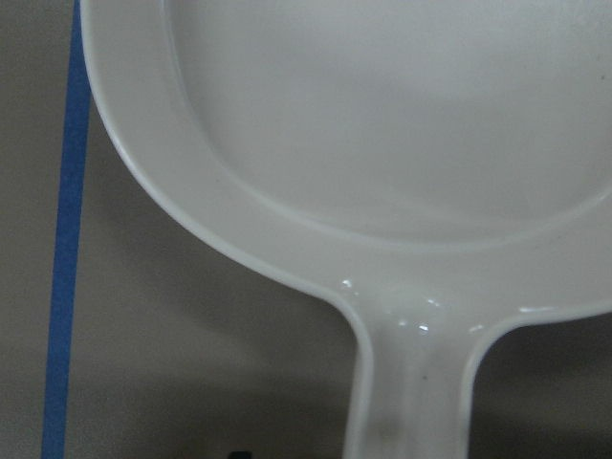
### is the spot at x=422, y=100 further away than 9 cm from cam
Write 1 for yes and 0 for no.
1

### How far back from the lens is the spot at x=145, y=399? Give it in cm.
19.1 cm

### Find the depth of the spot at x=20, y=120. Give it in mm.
182 mm

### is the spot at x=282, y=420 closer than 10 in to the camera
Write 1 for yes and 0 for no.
1

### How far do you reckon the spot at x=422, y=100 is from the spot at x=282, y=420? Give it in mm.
143 mm

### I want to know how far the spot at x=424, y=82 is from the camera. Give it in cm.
17.2 cm

